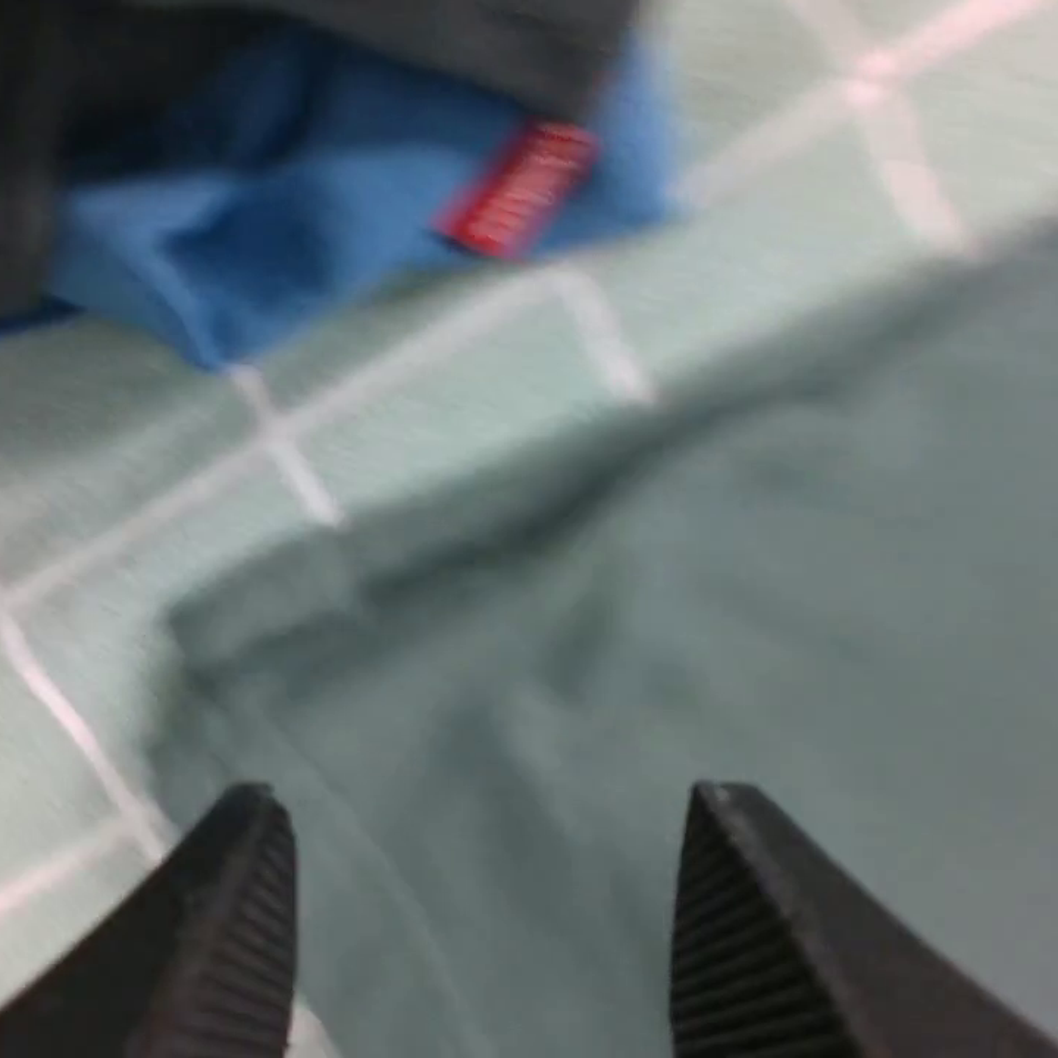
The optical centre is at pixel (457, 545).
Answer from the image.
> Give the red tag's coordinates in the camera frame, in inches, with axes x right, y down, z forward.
[0.3, -1.8, 7.3]
